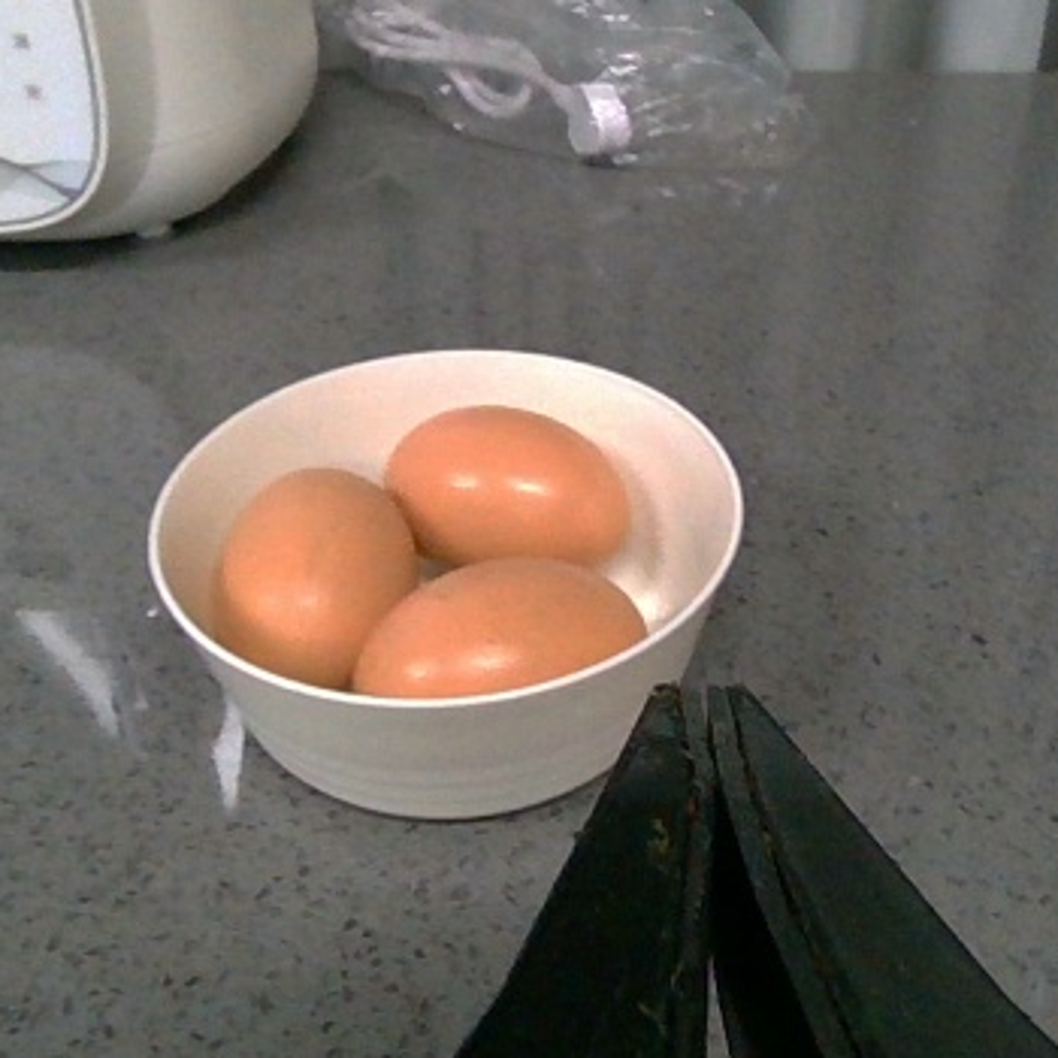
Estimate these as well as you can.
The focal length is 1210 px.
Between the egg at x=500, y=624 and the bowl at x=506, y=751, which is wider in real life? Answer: The bowl
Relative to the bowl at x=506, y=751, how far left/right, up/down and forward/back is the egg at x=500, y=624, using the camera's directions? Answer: 0.1 cm left, then 2.2 cm up, then 0.6 cm forward
